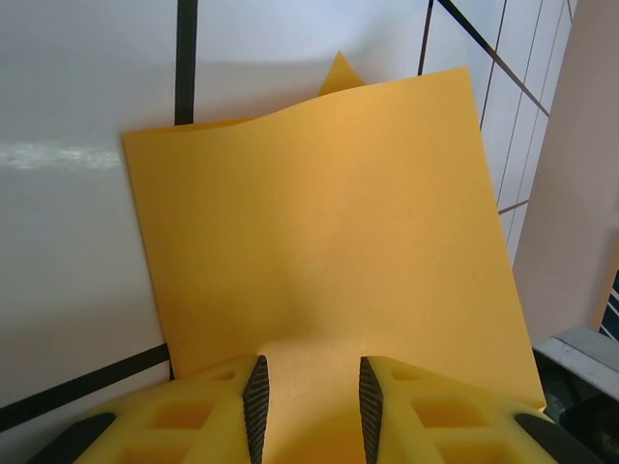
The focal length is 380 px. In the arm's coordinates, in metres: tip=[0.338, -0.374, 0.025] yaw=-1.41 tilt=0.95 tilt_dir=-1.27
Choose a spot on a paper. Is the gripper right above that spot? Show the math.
Paper: at (321, 234)
Spot straight below the gripper: (285, 359)
Error right in the image ≈ 0.015 m
Error up in the image ≈ 0.030 m
Image right, in the arm's axes = (cos(yaw), sin(yaw)) = (cos(-1.41), sin(-1.41)) = (0.160, -0.987)
Image up, in the arm's axes = (-sin(yaw), cos(yaw)) = (0.987, 0.160)
Move = error right * image right + error up * image up = 0.015 * (0.160, -0.987) + 0.030 * (0.987, 0.160) = (0.032, -0.010) m
Target = tip + move = (0.338, -0.374) + (0.032, -0.010) = (0.370, -0.384) m
Distance to move = sqrt(0.032^2 + (-0.010)^2) = 0.034 m
Lined up (within 0.02 m)? 0.034 >= 0.02, so no
